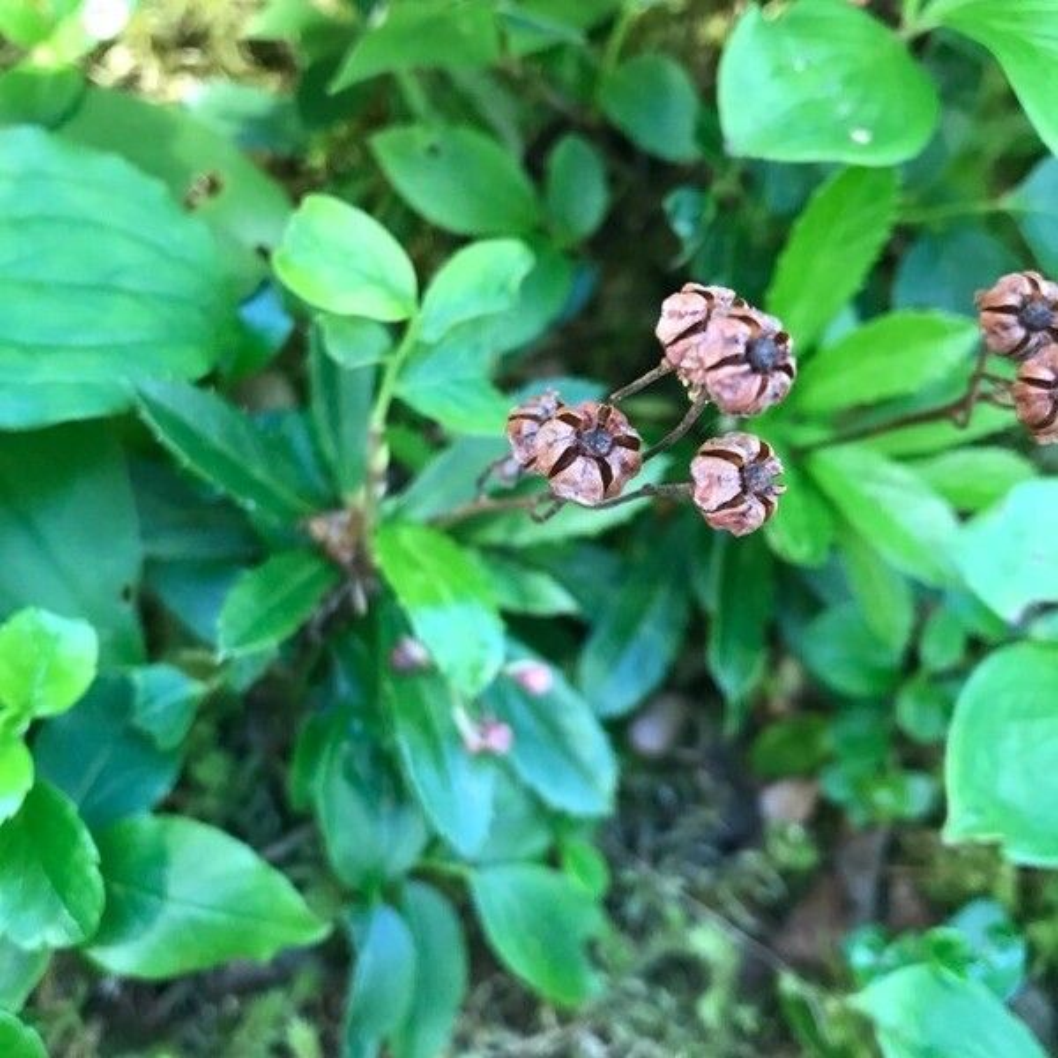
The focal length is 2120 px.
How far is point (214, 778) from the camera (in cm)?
21.0
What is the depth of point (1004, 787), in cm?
17.8
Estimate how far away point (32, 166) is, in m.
0.179
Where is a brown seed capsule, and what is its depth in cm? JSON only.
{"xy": [588, 452], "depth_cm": 14.5}
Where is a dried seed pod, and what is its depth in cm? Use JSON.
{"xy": [741, 362], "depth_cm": 14.0}
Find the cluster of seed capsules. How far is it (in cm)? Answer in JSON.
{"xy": [709, 372], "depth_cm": 14.1}
